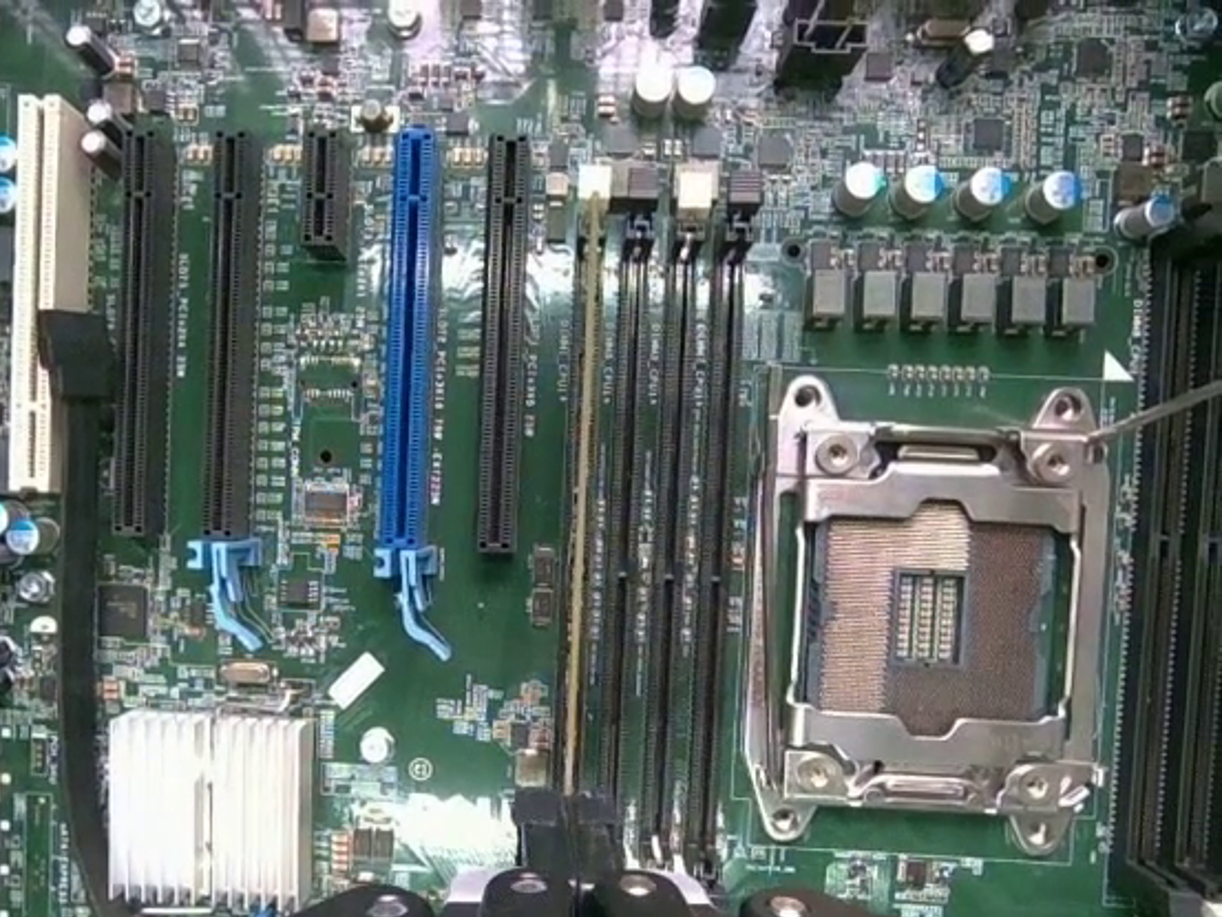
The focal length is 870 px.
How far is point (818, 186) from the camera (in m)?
0.189
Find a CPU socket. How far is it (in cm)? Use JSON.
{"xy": [935, 557], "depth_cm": 18.7}
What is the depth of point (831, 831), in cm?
19.2
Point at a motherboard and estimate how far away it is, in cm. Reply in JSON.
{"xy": [619, 387], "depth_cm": 19.0}
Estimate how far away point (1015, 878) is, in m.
0.190
